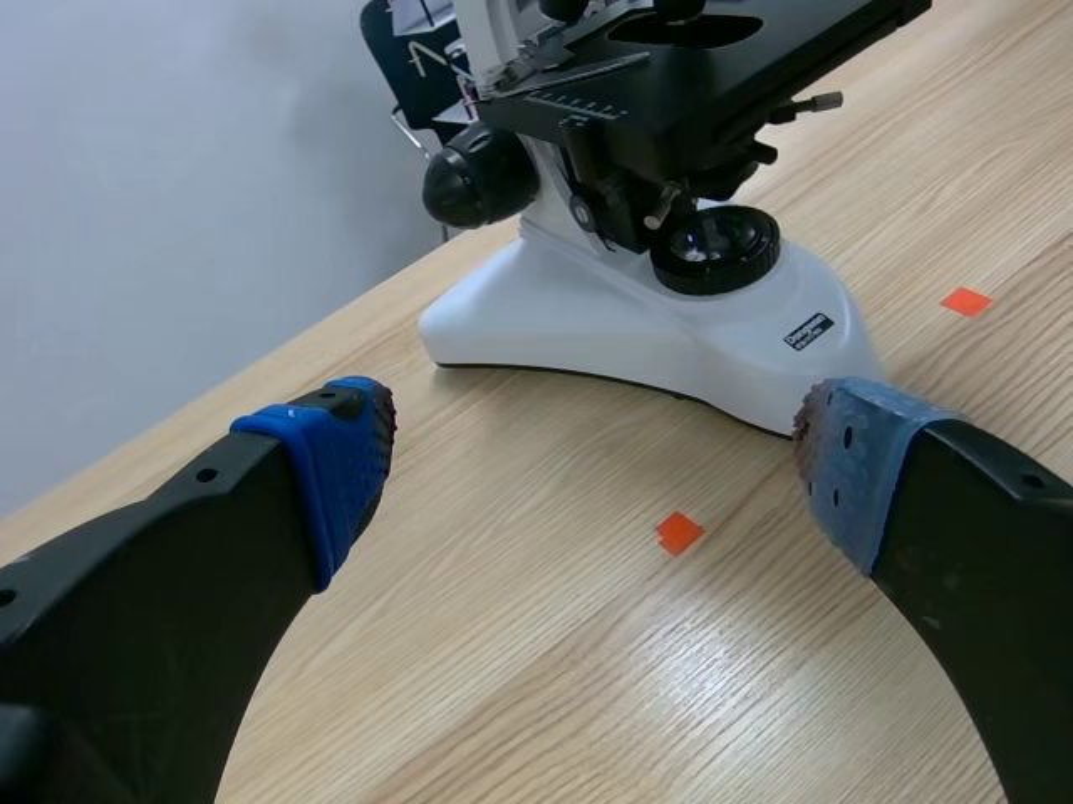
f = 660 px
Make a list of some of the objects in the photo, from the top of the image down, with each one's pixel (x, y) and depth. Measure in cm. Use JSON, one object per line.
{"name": "white and black microscope", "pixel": [621, 133], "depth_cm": 23.4}
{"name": "orange tape marker", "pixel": [964, 300], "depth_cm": 37.1}
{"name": "orange tape marker", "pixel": [678, 531], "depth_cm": 32.5}

